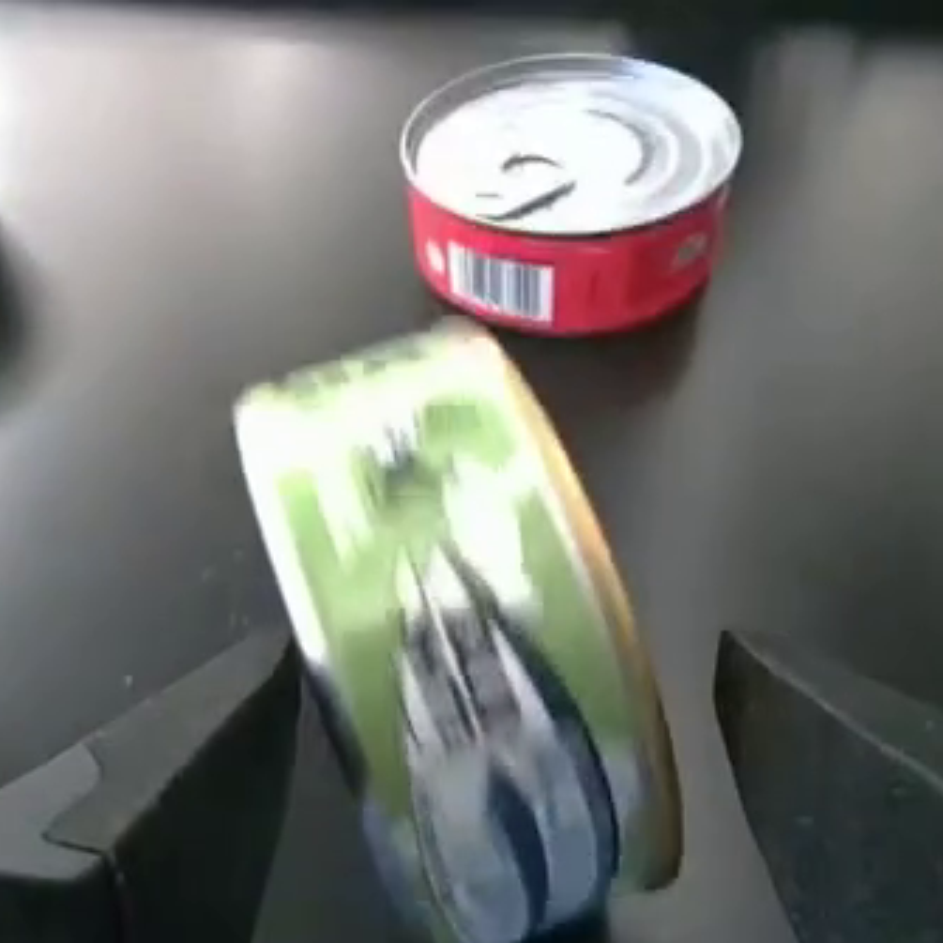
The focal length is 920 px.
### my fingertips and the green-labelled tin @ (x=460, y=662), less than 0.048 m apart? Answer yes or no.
Yes

